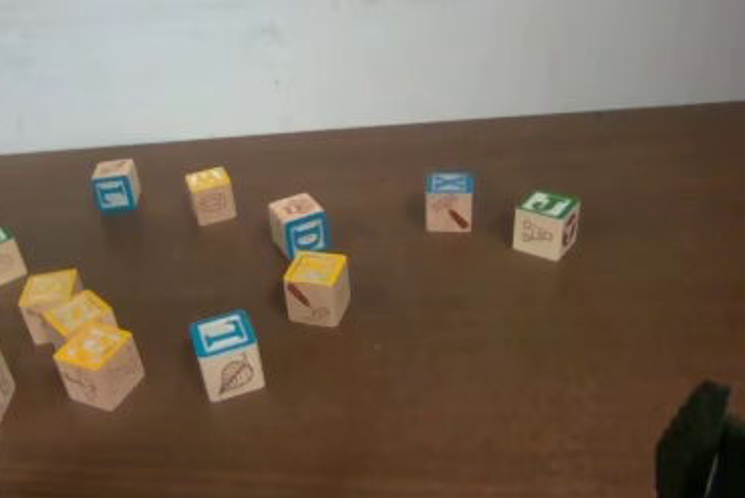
[request] How far does the blue-lettered block at x=296, y=216 sit from the gripper fingertips? In cm, please. Round it.
[reply] 34 cm
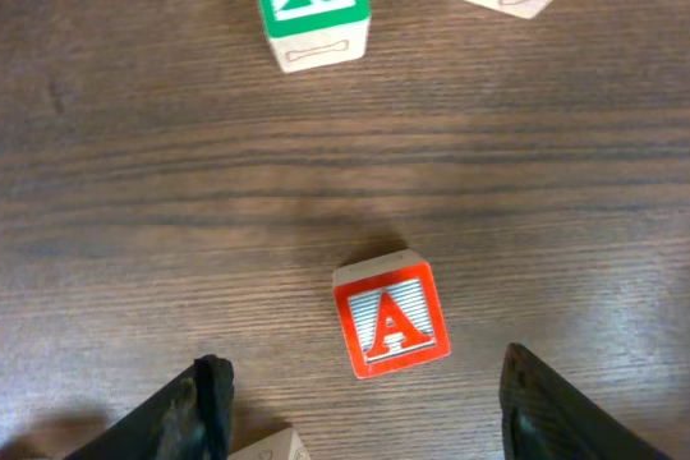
[request] How far does the block at x=386, y=299 sit from the gripper fingertips? In cm, please. Round it.
[reply] 3 cm
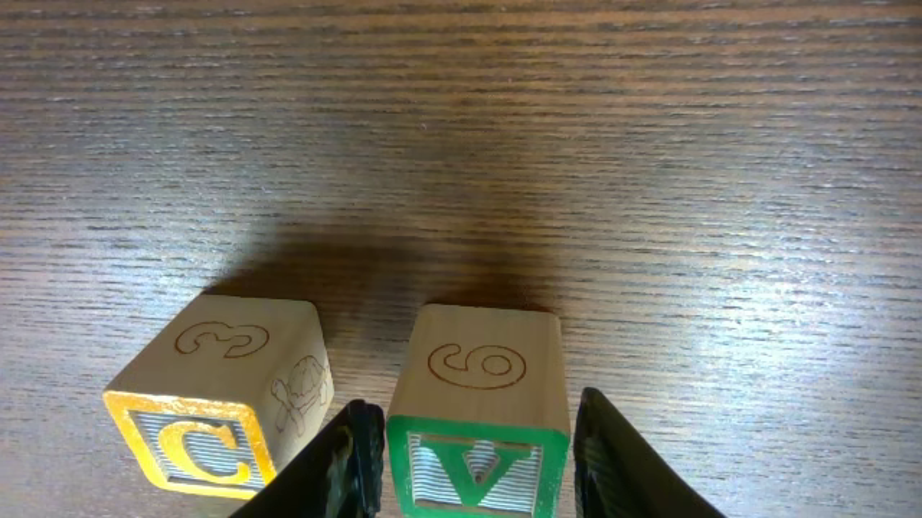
[request] How far does the block at x=219, y=397 sit from the gripper fingertips? In cm, please. Round it.
[reply] 4 cm
